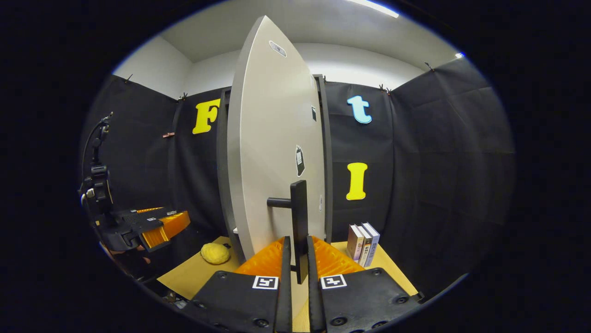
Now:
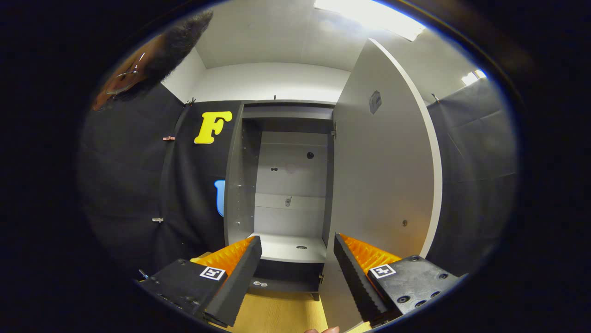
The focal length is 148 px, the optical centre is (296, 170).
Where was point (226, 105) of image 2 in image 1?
[217, 93]
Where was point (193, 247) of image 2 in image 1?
[206, 233]
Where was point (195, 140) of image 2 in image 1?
[194, 131]
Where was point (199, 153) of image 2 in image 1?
[198, 142]
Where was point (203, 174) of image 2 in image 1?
[205, 161]
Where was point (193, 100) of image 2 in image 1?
[184, 94]
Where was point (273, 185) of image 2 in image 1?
hidden
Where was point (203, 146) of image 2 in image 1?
[202, 135]
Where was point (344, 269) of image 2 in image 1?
on the gripper
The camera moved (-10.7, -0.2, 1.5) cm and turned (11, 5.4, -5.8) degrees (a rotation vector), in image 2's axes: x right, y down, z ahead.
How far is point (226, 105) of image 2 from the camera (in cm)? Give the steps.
Same point in image 1: (217, 93)
Lens distortion: too large to triangulate
Estimated depth ≈ 88.1 cm
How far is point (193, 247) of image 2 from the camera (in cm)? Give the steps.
Same point in image 1: (206, 233)
Lens distortion: too large to triangulate
Estimated depth ≈ 62.5 cm
